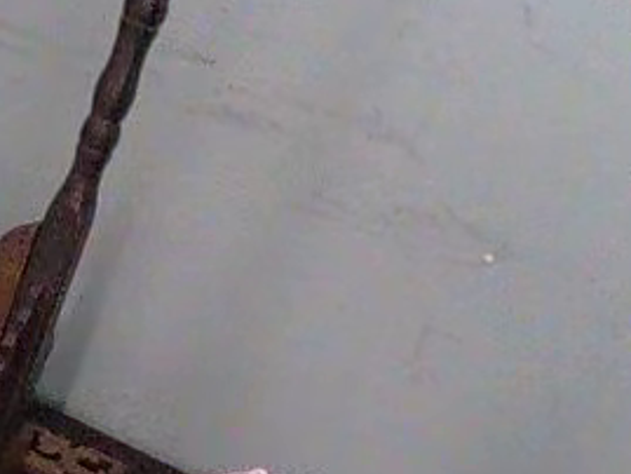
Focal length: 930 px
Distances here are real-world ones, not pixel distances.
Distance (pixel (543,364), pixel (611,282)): 4.4 centimetres.
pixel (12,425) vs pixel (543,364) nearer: Pixel (12,425).
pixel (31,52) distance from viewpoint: 40.9 centimetres.
